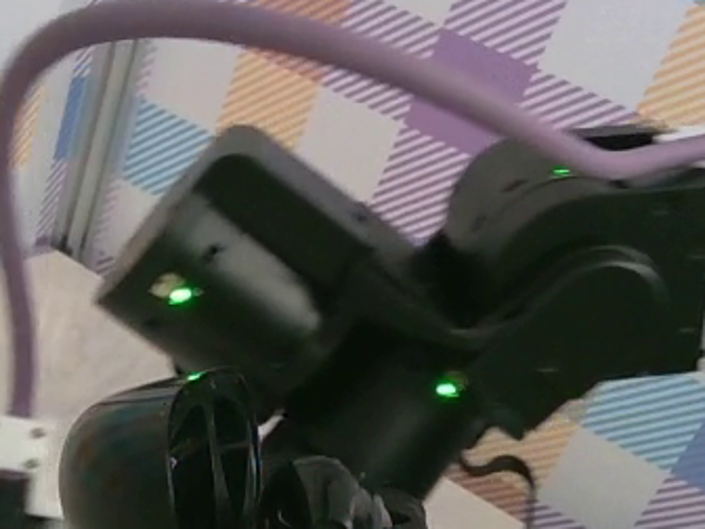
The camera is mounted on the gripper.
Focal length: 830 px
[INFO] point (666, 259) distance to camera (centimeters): 22.5
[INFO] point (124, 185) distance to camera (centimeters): 88.5
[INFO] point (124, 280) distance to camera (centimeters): 22.2
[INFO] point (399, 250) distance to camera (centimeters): 25.7
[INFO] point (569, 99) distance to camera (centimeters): 70.7
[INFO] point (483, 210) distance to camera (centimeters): 24.5
